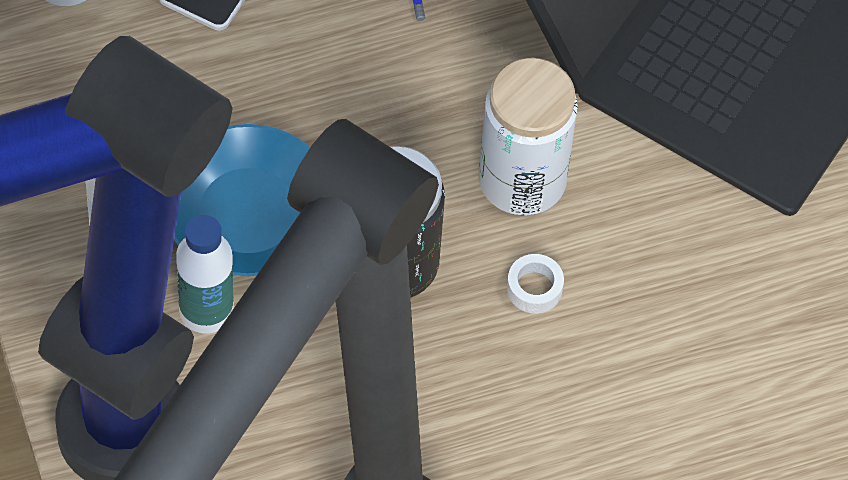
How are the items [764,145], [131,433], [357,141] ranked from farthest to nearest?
[764,145] → [131,433] → [357,141]

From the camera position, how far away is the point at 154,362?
2.955 meters

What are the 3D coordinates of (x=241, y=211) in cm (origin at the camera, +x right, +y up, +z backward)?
(-16.0, 2.5, -324.8)

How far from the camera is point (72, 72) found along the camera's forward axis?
3.313m

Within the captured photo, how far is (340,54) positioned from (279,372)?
96.5 cm

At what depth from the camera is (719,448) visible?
3161 mm

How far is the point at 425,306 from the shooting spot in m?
3.215

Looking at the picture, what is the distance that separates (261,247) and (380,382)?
21.56 inches

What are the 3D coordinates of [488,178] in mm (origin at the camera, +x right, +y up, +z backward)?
(56, 53, -3230)

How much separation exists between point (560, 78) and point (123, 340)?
0.465 meters

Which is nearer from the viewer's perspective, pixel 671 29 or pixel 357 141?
pixel 357 141

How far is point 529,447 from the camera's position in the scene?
124.22 inches

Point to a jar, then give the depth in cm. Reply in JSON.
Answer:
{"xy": [527, 136], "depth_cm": 313.8}

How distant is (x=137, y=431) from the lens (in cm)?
308.0

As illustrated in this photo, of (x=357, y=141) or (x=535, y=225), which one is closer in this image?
(x=357, y=141)

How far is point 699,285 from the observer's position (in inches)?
127.33

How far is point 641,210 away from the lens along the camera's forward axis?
10.719ft

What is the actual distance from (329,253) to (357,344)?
0.239 m
